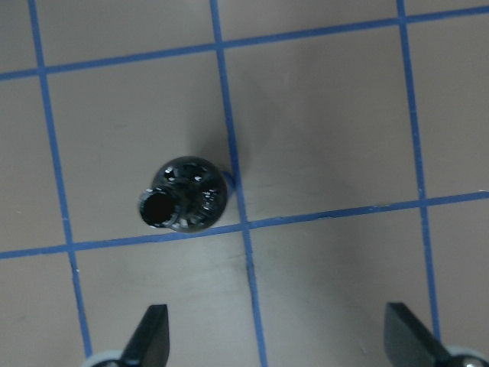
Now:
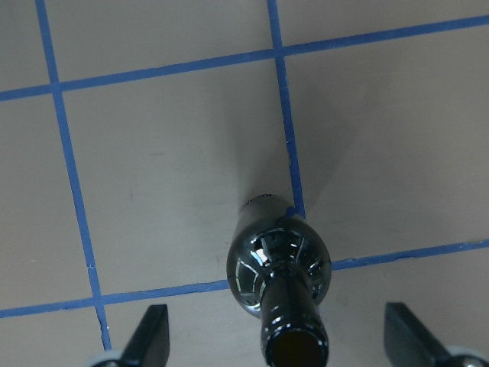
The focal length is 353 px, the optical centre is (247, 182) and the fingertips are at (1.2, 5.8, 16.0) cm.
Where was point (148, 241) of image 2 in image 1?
[112, 198]
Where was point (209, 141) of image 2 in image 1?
[163, 116]
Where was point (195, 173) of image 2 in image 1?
[151, 143]
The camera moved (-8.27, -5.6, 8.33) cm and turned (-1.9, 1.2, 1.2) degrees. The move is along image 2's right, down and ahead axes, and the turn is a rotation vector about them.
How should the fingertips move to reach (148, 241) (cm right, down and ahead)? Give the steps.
Same point in image 1: (112, 198)
Lens distortion: small
Without the rotation = (112, 198) rotated by (1.9, -1.2, -1.2) degrees = (104, 189)
Disparity in y = 189 - 241 = -52 px
Pixels from centre = 189 - 182 = 7 px
Depth = (focal length · move down - pixels from centre · move ahead) / disparity = (353 · (-5.6) - 7 · 8.33) / (-52) = (-1976.8 - 58.31) / (-52) = -2035.11 / (-52) = 39.1 cm
Right of the camera = (x - centre x) · depth / focal length = (148 - 247) · 39.1 / 353 = -11.0 cm
Down from the camera = (y - centre y) · depth / focal length = (241 - 182) · 39.1 / 353 = 6.5 cm
Offset = (right, down, depth) - fingertips = (-11.0, 6.5, 39.1) - (1.2, 5.8, 16.0) = (-12.2, 0.7, 23.1) cm
Between the fingers? no
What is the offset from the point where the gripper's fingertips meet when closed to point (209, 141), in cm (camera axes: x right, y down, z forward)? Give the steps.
Same point in image 1: (163, 116)
Lens distortion: small
Without the rotation = (163, 116) rotated by (1.9, -1.2, -1.2) degrees = (153, 105)
Disparity in x = 153 - 209 = -56 px
Pixels from centre = 153 - 247 = -94 px
Depth = (focal length · move right - pixels from centre · move ahead) / disparity = (353 · (-8.27) - (-94) · 8.33) / (-56) = (-2919.31 - (-783.02)) / (-56) = -2136.29 / (-56) = 38.1 cm
Right of the camera = (x - centre x) · depth / focal length = (209 - 247) · 38.1 / 353 = -4.1 cm
Down from the camera = (y - centre y) · depth / focal length = (141 - 182) · 38.1 / 353 = -4.4 cm
Offset = (right, down, depth) - fingertips = (-4.1, -4.4, 38.1) - (1.2, 5.8, 16.0) = (-5.3, -10.2, 22.1) cm
Between the fingers? no
